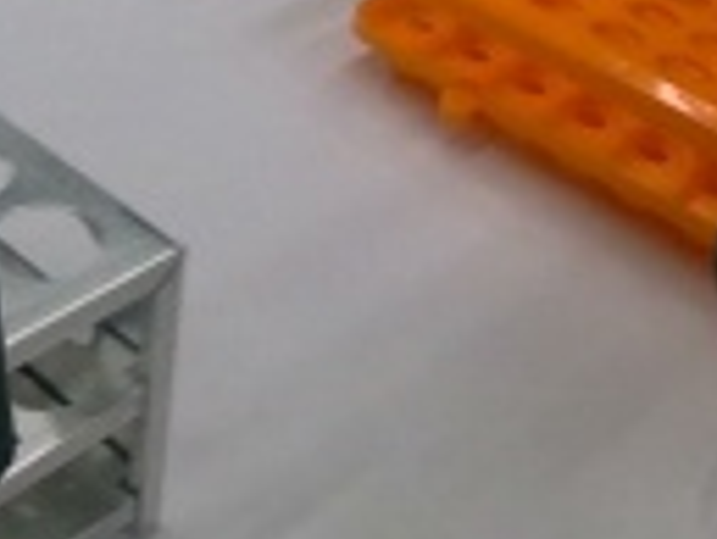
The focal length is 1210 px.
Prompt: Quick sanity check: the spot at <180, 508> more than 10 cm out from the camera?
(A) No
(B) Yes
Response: (B) Yes

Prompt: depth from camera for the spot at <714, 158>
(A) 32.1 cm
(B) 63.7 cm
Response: (A) 32.1 cm

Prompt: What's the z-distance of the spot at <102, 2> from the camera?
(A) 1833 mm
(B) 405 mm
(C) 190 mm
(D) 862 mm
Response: (B) 405 mm

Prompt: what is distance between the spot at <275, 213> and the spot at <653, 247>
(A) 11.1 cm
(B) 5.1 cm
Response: (A) 11.1 cm

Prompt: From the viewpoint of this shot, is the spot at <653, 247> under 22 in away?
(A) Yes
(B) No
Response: (A) Yes

